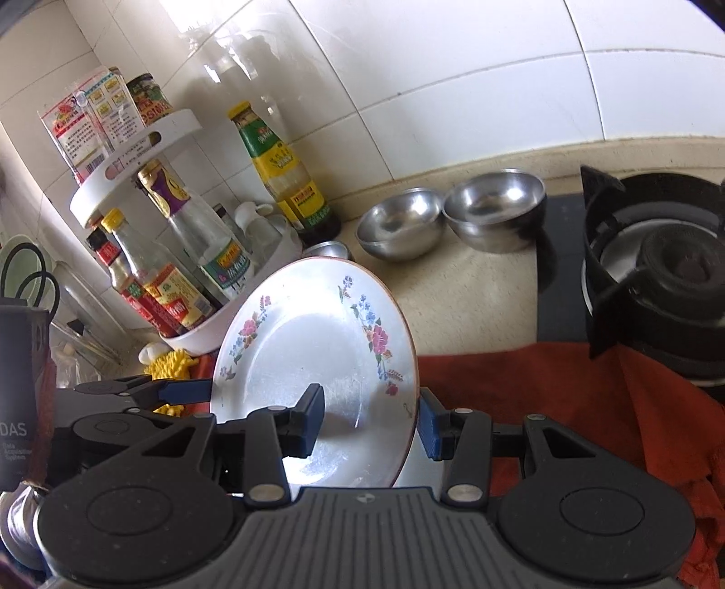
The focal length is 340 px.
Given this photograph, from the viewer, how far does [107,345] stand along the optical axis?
0.574 metres

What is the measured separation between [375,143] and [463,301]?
0.293m

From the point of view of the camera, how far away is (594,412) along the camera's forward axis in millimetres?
166

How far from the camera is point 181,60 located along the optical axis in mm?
401

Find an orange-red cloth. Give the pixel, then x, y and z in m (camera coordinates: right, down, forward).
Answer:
(567,385), at (0.133, 0.047, 0.192)

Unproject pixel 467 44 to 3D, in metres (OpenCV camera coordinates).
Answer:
(0.126, -0.334, 0.303)

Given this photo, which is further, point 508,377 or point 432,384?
point 432,384

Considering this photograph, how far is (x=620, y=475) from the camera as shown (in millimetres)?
52

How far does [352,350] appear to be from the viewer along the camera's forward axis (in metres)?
0.169

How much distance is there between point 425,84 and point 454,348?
343 millimetres

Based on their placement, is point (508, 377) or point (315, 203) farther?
point (315, 203)

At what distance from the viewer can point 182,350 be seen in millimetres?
461

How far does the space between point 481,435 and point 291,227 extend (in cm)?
50.4

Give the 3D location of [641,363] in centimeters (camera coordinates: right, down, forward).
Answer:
(18.2, 3.2, 16.7)

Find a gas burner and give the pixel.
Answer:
(657, 277)

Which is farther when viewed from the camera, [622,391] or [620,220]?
[620,220]

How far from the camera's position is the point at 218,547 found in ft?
0.132

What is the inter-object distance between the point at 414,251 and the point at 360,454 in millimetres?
268

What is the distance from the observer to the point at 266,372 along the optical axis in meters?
0.205
